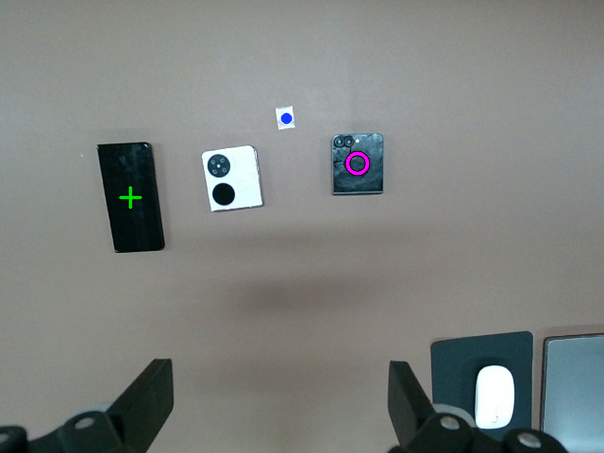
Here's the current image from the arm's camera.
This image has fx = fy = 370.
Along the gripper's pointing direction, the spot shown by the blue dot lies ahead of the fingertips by 363mm.
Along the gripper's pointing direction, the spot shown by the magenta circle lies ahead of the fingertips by 363mm.
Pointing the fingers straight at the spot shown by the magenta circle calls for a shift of 83mm to the right and 125mm up.
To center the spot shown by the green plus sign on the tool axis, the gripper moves 239mm to the left and 78mm up.
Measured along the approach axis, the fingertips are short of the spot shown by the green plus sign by 363mm.
